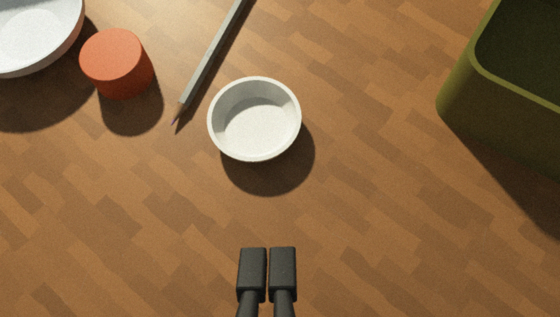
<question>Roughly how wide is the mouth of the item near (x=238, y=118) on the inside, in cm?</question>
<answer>5.8 centimeters</answer>
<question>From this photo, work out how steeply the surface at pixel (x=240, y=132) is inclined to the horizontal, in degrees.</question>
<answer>0°</answer>
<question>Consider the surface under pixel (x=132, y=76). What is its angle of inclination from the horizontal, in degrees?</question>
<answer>89°</answer>
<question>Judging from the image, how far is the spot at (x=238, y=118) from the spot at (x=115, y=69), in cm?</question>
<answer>8.9 centimeters</answer>
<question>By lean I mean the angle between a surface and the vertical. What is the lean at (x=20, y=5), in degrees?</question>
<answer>66°</answer>
